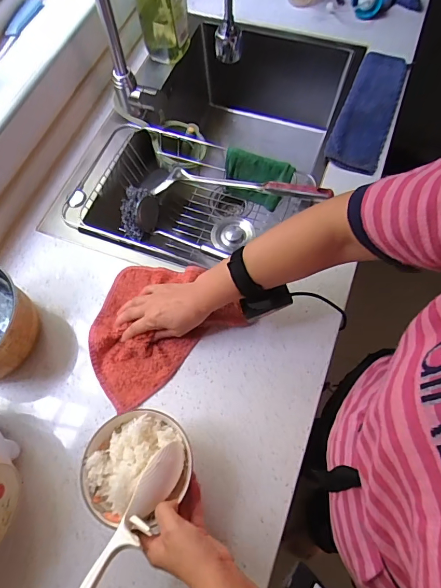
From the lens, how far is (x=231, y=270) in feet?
1.631

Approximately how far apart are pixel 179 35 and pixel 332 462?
897mm

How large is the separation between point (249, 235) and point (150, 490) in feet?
1.543

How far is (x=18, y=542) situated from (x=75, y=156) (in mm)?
646

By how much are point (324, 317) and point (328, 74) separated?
0.772 meters

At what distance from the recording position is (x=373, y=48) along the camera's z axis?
34.24 inches

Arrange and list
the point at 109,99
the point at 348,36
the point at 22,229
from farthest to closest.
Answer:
the point at 348,36, the point at 109,99, the point at 22,229

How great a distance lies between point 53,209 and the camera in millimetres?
728

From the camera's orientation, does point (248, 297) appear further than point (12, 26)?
No

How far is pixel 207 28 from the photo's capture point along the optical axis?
1.001m

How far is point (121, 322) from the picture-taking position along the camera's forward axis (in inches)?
23.50

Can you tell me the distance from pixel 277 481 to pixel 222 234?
0.440 m

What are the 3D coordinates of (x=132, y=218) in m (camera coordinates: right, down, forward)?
(-0.160, -0.138, 0.717)

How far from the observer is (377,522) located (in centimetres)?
35.0

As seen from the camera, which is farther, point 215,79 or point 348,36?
point 215,79

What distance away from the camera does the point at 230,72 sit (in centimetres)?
106.9

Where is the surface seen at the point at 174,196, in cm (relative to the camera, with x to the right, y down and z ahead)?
(-9.6, -20.1, 81.8)

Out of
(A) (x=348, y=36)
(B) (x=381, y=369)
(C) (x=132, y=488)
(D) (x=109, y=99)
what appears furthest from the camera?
(A) (x=348, y=36)

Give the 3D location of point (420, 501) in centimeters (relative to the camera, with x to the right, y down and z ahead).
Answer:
(14.4, 14.9, 28.5)

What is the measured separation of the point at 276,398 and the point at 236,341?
0.102 metres

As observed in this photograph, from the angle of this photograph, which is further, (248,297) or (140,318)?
(140,318)

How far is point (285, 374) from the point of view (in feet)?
1.900

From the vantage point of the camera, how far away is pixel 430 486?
0.278 metres
